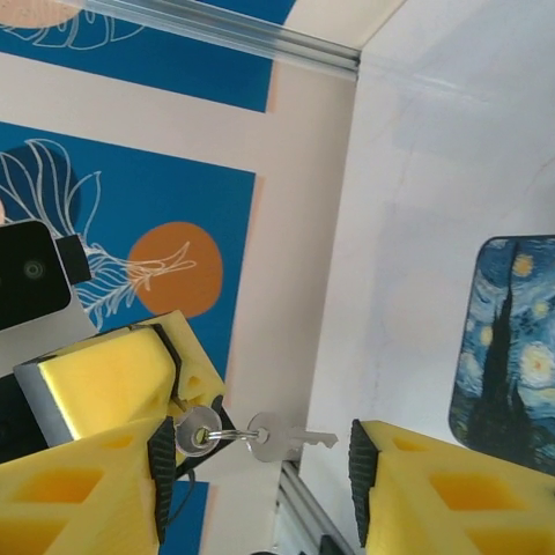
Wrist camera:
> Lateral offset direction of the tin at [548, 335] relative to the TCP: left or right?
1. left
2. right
2. right
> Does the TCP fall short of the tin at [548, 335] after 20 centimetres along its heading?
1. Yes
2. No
2. No
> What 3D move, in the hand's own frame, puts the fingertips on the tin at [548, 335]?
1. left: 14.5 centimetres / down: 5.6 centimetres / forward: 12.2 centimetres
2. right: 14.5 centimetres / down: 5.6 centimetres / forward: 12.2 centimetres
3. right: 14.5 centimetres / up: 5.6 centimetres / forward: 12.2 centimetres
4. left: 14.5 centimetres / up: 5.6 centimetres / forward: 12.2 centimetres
2. right: 14.5 centimetres / down: 5.6 centimetres / forward: 12.2 centimetres
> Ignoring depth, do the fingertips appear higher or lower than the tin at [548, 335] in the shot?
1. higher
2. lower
2. lower
